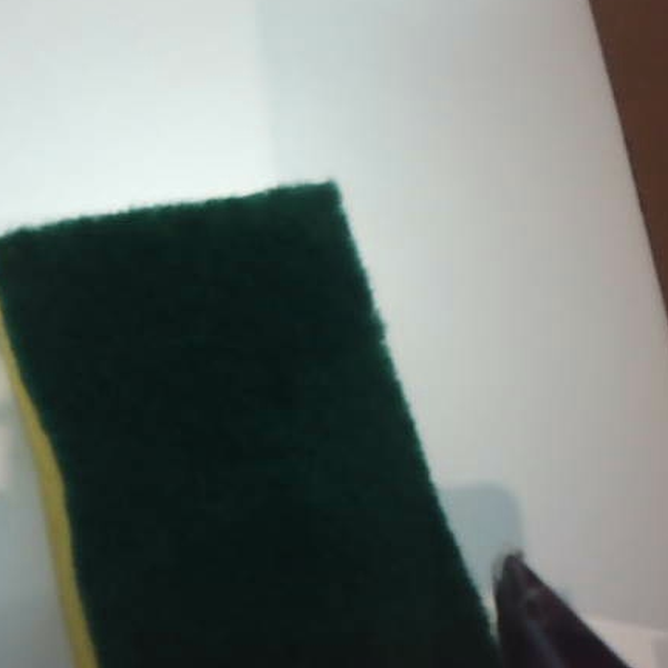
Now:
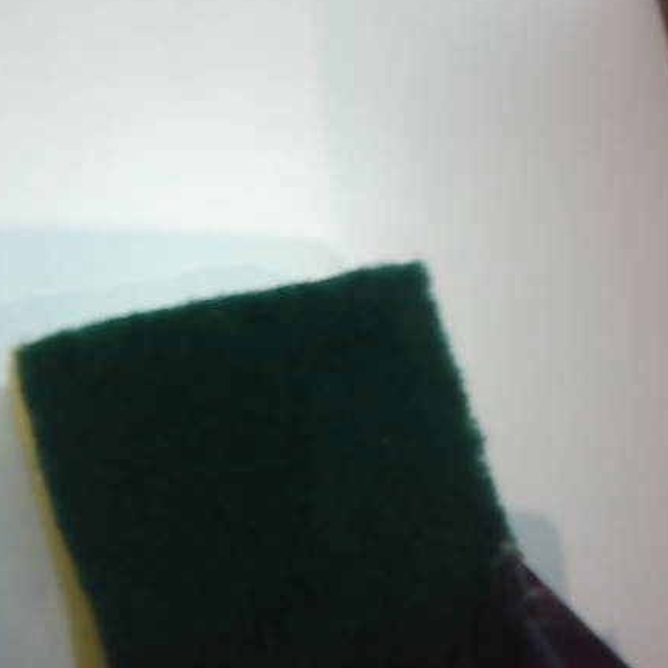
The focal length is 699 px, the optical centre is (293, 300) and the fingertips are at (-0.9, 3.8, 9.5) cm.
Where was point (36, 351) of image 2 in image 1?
[1, 245]
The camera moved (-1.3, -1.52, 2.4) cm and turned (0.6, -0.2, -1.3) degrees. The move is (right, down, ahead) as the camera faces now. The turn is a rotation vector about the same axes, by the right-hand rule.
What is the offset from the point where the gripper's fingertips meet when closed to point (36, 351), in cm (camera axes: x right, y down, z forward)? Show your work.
Match in image 1: (1, 245)
Lens distortion: small
With the camera's turn undone = (1, 245) rotated by (-0.6, 0.2, 1.3) degrees = (5, 246)
Parallax in y = 246 - 351 = -105 px
Pixels from centre = 246 - 300 = -54 px
Depth = (focal length * move down - pixels from centre * move ahead) / parallax = (699 * (-1.52) - (-54) * 2.4) / (-105) = (-1062.48 - (-129.6)) / (-105) = -932.88 / (-105) = 8.9 cm
Right of the camera = (x - centre x) * depth / focal length = (36 - 293) * 8.9 / 699 = -3.3 cm
Down from the camera = (y - centre y) * depth / focal length = (351 - 300) * 8.9 / 699 = 0.6 cm
From the fingertips = (right, down, depth) - fingertips = (-3.3, 0.6, 8.9) - (-0.9, 3.8, 9.5) = (-2.4, -3.2, -0.6) cm
Is that point where the fingertips would close? no
